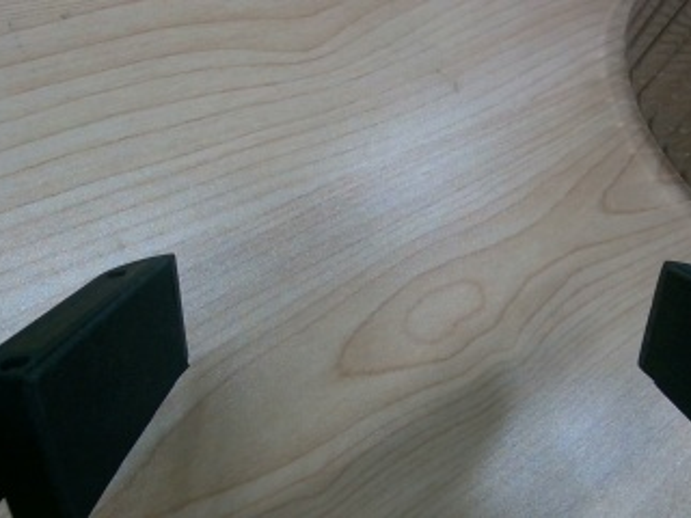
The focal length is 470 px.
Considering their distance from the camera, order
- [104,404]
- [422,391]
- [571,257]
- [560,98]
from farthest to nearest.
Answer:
1. [560,98]
2. [571,257]
3. [422,391]
4. [104,404]

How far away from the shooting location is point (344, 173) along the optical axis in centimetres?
13.5

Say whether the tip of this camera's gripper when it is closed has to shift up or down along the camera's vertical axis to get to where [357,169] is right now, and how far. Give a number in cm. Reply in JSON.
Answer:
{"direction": "up", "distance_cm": 3.2}

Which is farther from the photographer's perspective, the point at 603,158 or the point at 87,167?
the point at 603,158

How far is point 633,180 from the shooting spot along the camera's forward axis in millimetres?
148

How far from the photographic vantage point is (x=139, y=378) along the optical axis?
0.245ft

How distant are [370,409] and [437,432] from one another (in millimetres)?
17

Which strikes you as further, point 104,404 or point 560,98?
point 560,98

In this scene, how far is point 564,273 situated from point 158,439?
11.2 centimetres

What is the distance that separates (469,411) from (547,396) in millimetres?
21

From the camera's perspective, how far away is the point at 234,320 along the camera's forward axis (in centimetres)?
11.4

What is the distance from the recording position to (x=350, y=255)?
0.408 ft

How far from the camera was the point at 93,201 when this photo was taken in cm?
12.1

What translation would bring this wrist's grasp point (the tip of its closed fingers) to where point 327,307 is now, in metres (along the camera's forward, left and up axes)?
(0.006, 0.020, -0.006)

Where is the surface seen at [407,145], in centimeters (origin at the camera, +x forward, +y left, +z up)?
(14.2, -1.9, 3.5)

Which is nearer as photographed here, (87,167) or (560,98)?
(87,167)

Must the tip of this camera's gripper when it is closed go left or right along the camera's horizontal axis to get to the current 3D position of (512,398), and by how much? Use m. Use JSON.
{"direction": "right", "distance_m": 0.026}

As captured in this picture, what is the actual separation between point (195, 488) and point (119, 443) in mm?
35

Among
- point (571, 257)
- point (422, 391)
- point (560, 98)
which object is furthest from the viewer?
point (560, 98)

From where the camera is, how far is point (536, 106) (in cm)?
15.6

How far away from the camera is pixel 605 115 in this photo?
0.521ft

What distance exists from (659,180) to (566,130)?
35mm

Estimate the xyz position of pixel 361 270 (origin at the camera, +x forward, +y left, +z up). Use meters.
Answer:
(0.123, -0.004, -0.003)

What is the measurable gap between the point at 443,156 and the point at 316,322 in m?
0.065

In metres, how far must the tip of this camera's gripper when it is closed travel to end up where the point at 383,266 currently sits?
0.014

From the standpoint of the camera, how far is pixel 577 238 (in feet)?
0.446

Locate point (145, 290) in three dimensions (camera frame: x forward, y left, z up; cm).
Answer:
(7.7, 3.2, -0.5)
